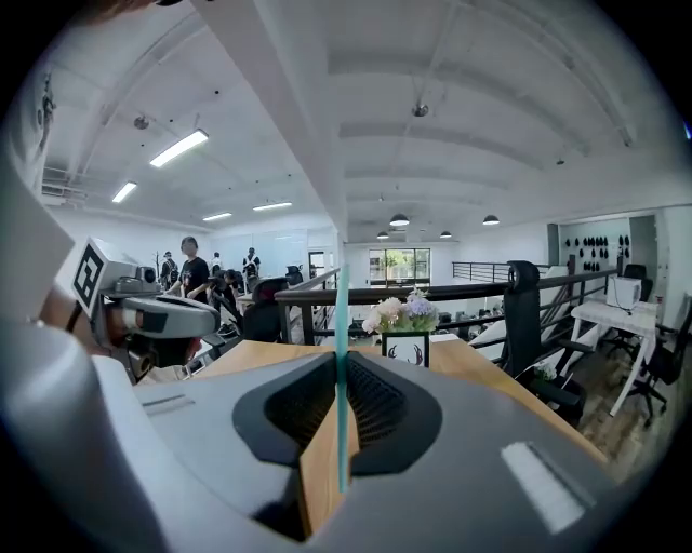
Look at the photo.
How far from the camera would you say the straw near x=342, y=323 is (m)? Answer in JSON.
Answer:
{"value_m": 0.11}
Depth of the surface at x=341, y=154 from the viewer (m)? Answer in JSON.
Answer:
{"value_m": 3.13}
Report the depth value at the surface at x=231, y=174. Report lengths in m. Answer in JSON.
Answer:
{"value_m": 3.26}
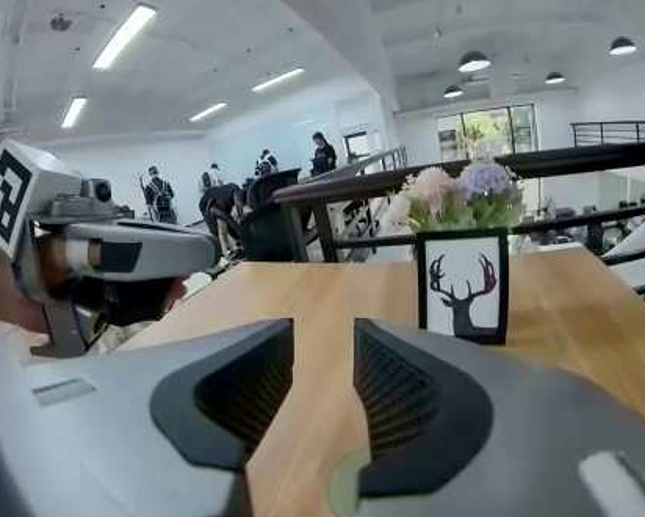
How far from the camera would you say the surface at x=475, y=97 is (m)? Answer in JSON.
Answer:
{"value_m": 4.42}
Depth of the surface at x=363, y=378 from the viewer (m)? Answer in JSON.
Answer:
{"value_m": 0.11}
Report the depth value at the surface at x=412, y=50. Report lengths in m. Answer in JSON.
Answer:
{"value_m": 3.50}
